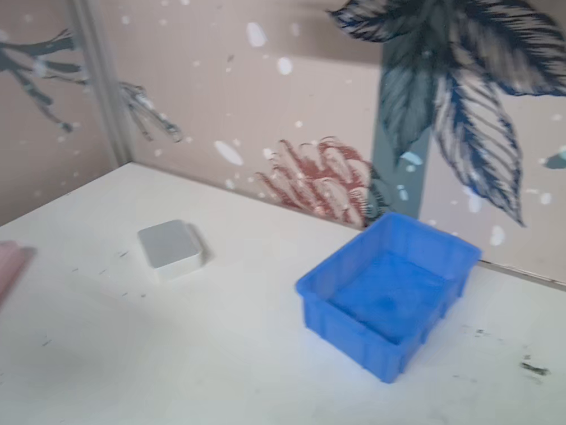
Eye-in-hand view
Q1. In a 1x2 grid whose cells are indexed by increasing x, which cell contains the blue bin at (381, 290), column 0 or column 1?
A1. column 1

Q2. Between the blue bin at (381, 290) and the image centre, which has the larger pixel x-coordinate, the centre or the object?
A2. the object

